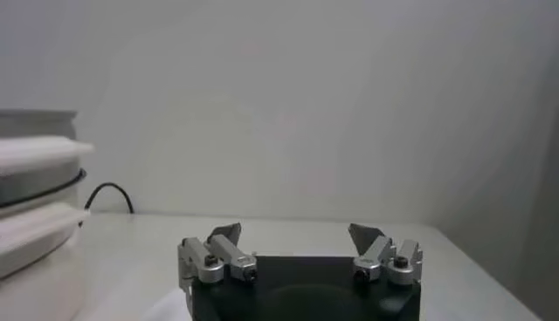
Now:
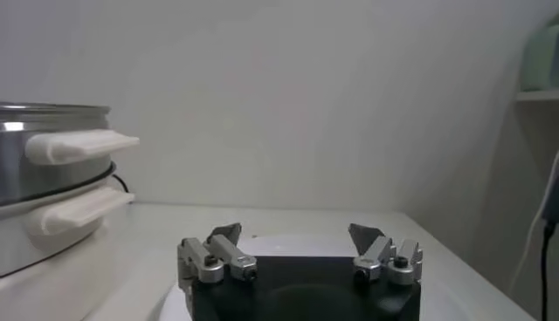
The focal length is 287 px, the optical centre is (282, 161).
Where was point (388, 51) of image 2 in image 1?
[410, 38]
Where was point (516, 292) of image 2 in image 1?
out of view
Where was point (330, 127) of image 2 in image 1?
[344, 129]
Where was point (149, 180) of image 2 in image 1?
[151, 188]
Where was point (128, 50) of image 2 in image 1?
[127, 52]
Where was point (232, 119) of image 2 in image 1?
[236, 122]
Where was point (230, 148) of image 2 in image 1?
[234, 154]
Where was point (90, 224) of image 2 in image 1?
[43, 245]
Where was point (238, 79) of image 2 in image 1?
[241, 78]
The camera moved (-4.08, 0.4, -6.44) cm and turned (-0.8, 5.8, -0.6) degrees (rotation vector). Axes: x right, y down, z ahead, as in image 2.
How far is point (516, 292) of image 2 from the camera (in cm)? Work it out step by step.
Same point in image 1: out of view, so can't triangulate
Depth ≈ 68.2 cm
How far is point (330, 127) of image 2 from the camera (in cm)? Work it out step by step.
Same point in image 1: (344, 129)
Lens distortion: small
Without the rotation = (344, 129) rotated by (0.8, -5.8, 0.6) degrees = (315, 126)
Shift in x = 315 - 330 = -15 px
Pixels from centre = 315 - 282 = 33 px
Depth = (focal length · move right - pixels from centre · move ahead) / shift = (287 · (-4.08) - 33 · (-6.44)) / (-15) = (-1170.96 - (-212.52)) / (-15) = -958.44 / (-15) = 63.9 cm
